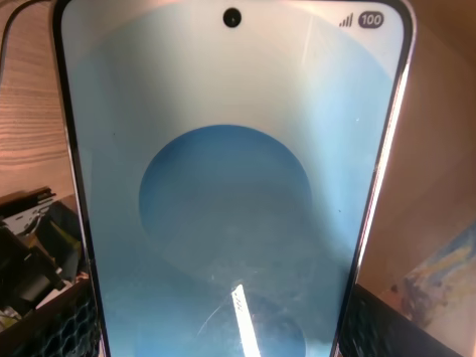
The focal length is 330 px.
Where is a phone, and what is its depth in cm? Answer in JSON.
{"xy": [232, 95], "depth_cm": 6.9}
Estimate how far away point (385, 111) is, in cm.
6.7
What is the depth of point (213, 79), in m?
0.067
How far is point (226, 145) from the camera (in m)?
0.073
